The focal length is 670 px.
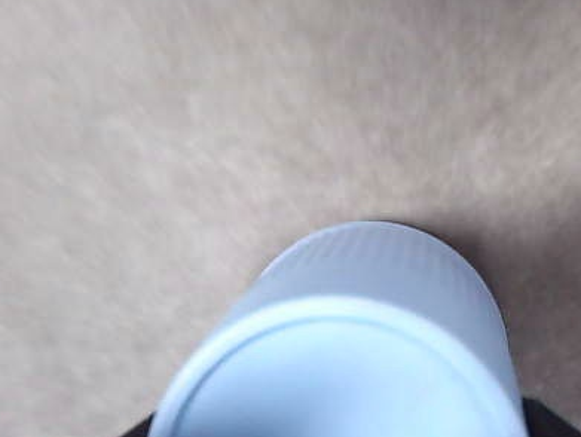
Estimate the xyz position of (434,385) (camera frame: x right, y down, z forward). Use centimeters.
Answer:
(2.0, 2.3, 9.1)

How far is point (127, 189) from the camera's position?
0.218 metres

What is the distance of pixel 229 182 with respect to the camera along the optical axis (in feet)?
0.696

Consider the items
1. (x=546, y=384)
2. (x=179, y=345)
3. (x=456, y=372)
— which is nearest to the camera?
(x=456, y=372)

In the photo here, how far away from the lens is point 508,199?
197 millimetres

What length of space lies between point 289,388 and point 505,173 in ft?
0.418

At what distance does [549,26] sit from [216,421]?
15.8cm

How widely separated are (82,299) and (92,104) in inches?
2.43

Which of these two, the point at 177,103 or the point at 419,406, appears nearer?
the point at 419,406

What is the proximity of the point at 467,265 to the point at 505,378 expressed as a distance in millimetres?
95

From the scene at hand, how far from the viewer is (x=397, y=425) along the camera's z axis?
92 mm

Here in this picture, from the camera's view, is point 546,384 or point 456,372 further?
point 546,384

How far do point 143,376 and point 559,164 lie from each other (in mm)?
144

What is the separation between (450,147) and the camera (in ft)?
0.657

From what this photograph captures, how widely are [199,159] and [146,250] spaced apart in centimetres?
3.3

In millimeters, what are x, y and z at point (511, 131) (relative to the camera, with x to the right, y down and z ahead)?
(66, -26, 197)

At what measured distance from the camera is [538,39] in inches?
7.74

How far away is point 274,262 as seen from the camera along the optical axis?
8.14 inches

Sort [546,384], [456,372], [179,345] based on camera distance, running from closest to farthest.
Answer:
[456,372], [546,384], [179,345]

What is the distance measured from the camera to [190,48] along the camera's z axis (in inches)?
8.49

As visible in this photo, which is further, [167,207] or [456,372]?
[167,207]

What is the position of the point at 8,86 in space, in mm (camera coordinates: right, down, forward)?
(-89, -41, 226)

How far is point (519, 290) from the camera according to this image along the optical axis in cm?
19.5
